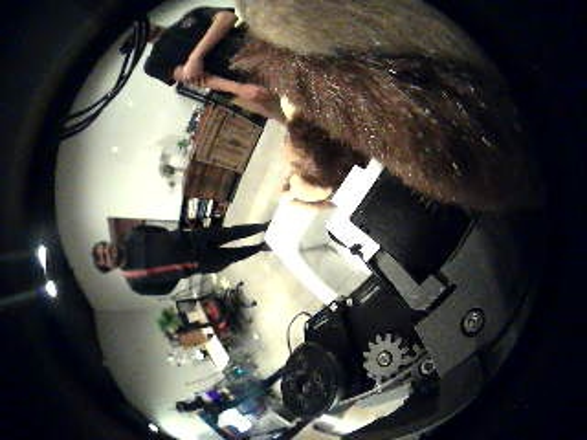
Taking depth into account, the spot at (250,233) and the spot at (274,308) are 3.4 ft apart.
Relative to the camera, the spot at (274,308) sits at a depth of 5.2 ft.
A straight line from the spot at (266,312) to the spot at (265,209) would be 4.7 ft long.
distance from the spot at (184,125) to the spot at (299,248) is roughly 7.6 ft
